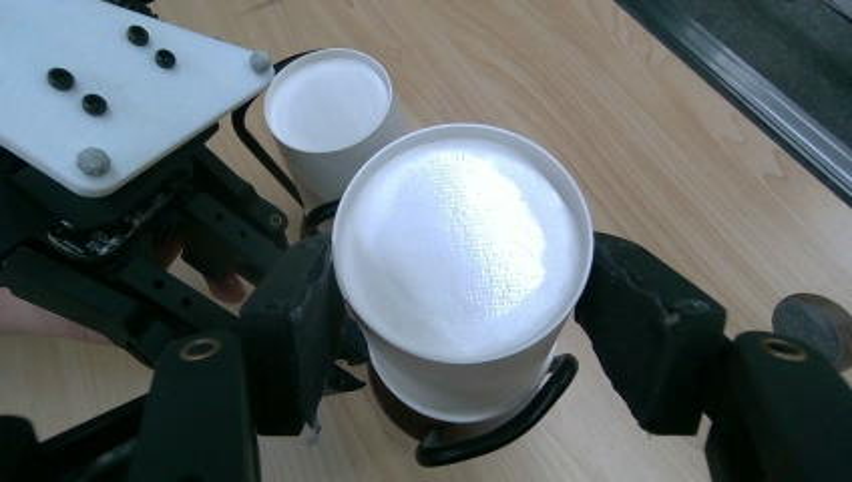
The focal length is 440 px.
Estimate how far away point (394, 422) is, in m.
0.260
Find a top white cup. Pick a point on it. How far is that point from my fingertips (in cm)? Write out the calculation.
Where the fingertips would meet: pixel (459, 266), depth: about 11.2 cm
Top white cup: pixel (457, 250), depth: about 8.8 cm
Ahead = object depth - fingertip depth = 8.8 - 11.2 = -2.4 cm
Right of the fingertips: about -0.2 cm
Down from the fingertips: about -0.5 cm
Distance = sqrt(ahead^2 + right^2 + down^2) = sqrt((-2.4)^2 + (-0.2)^2 + (-0.5)^2) = 2.5 cm
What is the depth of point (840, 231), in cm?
29.1
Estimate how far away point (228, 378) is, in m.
0.061
